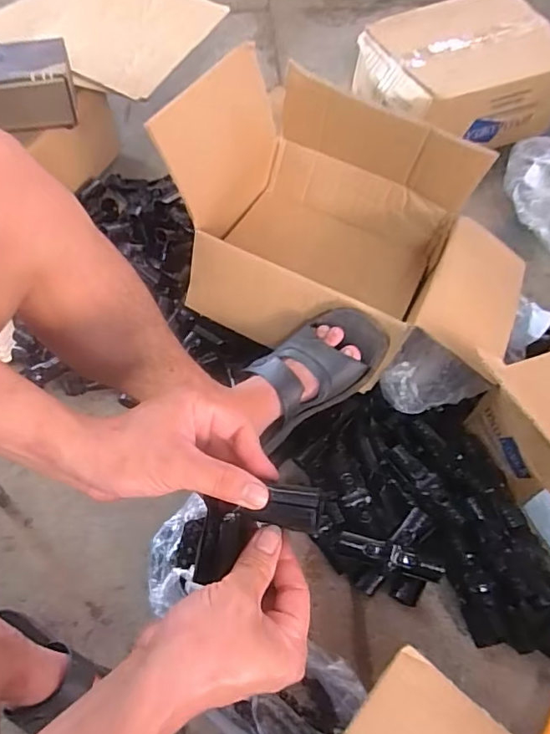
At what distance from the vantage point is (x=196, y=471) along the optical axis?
13.20 inches

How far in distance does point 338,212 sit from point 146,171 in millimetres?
392

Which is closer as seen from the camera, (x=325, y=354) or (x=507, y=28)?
(x=325, y=354)

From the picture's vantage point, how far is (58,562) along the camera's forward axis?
64.5cm

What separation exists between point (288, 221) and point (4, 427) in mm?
739

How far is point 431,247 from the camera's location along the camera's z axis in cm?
92.8

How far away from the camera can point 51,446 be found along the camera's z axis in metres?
0.32

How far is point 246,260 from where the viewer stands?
71.0 cm

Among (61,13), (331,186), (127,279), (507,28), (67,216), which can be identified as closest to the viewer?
(67,216)

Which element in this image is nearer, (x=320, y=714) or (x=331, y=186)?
(x=320, y=714)

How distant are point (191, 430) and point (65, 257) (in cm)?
18.2

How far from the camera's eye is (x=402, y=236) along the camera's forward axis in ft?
3.05

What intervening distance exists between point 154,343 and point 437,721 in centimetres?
46.2

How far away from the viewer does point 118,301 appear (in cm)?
47.9

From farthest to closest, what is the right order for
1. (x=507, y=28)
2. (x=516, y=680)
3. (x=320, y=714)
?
1. (x=507, y=28)
2. (x=516, y=680)
3. (x=320, y=714)

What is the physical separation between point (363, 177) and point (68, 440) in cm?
71.9

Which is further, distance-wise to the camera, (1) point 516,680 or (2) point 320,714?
(1) point 516,680

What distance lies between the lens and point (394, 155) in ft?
2.77

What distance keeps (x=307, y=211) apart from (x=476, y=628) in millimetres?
694

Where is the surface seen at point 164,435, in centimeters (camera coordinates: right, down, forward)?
(-7.6, 4.8, 33.6)

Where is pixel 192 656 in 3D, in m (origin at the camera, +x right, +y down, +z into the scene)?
(-0.046, 0.162, 0.266)

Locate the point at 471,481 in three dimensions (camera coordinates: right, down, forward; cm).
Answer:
(25.4, 15.9, 71.9)

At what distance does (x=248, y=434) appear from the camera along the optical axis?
0.37m
